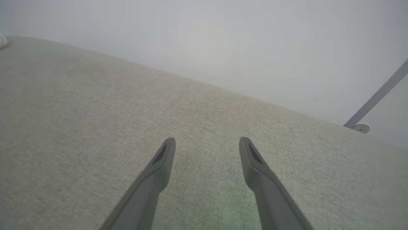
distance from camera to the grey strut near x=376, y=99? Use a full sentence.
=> The distance from the camera to the grey strut near x=376, y=99 comes out to 0.362 metres.
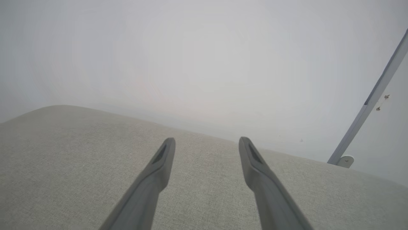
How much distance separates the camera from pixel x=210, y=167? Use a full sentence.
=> As far as I can tell, pixel x=210, y=167 is 0.310 metres from the camera.
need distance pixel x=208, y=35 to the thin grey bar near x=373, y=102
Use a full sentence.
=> Going straight from pixel x=208, y=35 to the thin grey bar near x=373, y=102 covers 0.513 metres.
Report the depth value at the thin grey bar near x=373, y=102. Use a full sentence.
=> The distance from the camera to the thin grey bar near x=373, y=102 is 0.442 metres.
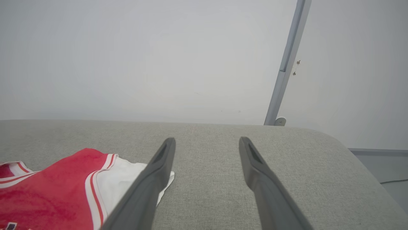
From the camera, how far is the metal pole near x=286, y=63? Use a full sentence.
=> The metal pole near x=286, y=63 has a depth from the camera of 0.558 metres.
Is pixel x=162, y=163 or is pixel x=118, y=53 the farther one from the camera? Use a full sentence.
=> From the camera's viewpoint, the farther of pixel x=162, y=163 and pixel x=118, y=53 is pixel x=118, y=53.
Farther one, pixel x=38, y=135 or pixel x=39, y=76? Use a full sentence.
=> Of pixel x=38, y=135 and pixel x=39, y=76, the more remote from the camera is pixel x=39, y=76.
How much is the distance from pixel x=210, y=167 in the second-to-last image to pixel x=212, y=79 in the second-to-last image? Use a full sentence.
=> The direct distance between pixel x=210, y=167 in the second-to-last image and pixel x=212, y=79 in the second-to-last image works out to 0.273 metres.
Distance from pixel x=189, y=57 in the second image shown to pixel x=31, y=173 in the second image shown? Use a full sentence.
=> The segment joining pixel x=31, y=173 in the second image shown and pixel x=189, y=57 in the second image shown has a length of 0.435 metres.
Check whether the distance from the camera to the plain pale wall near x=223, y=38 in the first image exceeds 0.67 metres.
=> No
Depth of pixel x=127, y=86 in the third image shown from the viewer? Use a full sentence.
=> The depth of pixel x=127, y=86 in the third image shown is 0.534 metres.
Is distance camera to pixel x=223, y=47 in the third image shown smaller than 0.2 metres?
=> No
